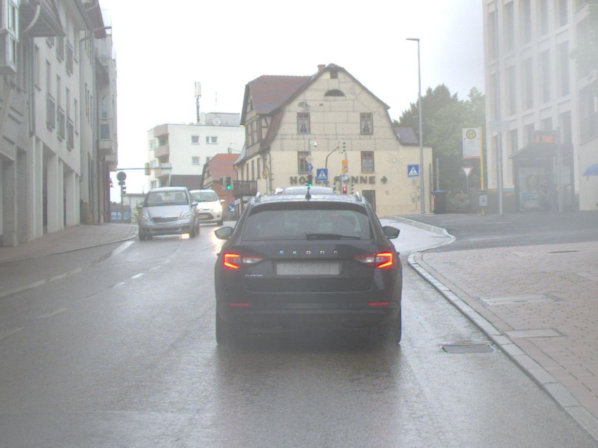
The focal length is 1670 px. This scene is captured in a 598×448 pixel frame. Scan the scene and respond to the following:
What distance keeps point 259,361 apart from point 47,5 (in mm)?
31297

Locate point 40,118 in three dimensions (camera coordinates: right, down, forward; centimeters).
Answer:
(-747, -305, 4858)

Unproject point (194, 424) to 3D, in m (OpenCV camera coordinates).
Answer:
(-0.68, 1.31, 10.97)

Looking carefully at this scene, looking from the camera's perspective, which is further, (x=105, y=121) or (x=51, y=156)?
(x=105, y=121)

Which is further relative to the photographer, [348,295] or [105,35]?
[105,35]

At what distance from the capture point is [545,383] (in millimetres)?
13105

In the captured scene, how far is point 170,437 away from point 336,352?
489 cm

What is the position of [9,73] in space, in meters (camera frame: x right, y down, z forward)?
(-7.11, -3.68, 41.23)

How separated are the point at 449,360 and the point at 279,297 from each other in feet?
5.36

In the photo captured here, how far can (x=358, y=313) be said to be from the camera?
1479 centimetres

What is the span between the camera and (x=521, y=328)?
58.1 ft

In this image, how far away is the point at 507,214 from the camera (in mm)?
63120

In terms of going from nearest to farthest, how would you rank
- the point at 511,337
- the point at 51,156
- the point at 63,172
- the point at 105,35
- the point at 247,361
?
the point at 247,361 < the point at 511,337 < the point at 51,156 < the point at 63,172 < the point at 105,35

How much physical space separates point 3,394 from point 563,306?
9.05 m

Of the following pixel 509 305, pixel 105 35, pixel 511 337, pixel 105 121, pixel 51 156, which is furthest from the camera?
pixel 105 121

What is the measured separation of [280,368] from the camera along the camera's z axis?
14645 mm

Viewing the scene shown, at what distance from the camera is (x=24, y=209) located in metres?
46.6

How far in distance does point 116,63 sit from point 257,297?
62.5 m

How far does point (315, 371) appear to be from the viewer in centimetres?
1413

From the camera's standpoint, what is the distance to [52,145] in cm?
5218

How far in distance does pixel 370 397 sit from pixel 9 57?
2951 cm

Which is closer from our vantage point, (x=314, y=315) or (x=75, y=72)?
(x=314, y=315)

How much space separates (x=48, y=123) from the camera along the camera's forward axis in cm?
4976
